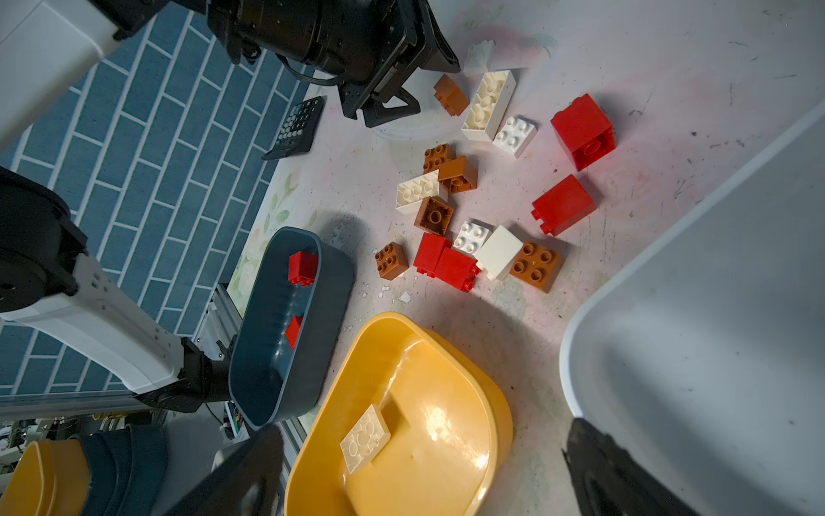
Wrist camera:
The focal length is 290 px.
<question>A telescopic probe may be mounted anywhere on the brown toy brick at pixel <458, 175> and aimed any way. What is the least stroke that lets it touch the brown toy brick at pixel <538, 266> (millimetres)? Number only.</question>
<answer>93</answer>
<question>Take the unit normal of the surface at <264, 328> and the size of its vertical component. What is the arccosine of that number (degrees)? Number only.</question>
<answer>82</answer>
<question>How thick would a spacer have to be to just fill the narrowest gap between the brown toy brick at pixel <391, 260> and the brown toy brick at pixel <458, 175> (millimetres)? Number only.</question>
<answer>83</answer>
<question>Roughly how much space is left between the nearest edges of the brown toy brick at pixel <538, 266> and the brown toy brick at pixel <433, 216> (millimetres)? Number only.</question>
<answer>95</answer>
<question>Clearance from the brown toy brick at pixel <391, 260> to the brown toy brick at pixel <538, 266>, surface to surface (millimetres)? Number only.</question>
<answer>134</answer>
